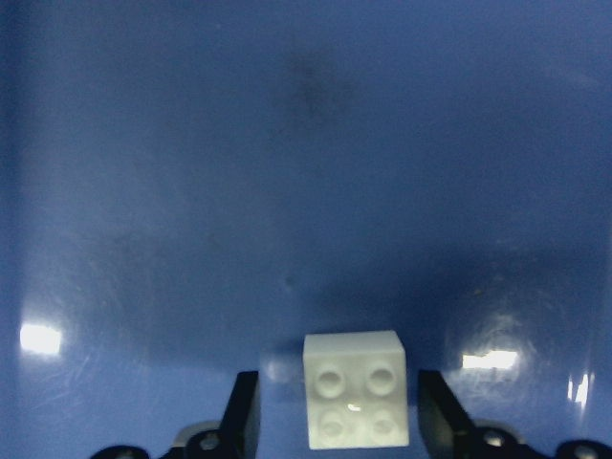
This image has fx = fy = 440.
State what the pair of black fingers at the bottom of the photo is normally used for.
They are normally used for gripping and picking up objects.
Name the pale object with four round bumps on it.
It is a toy building block.
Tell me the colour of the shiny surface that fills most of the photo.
The shiny surface is blue.
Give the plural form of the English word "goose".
The plural of "goose" is "geese".
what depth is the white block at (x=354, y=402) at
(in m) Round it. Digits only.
0.14
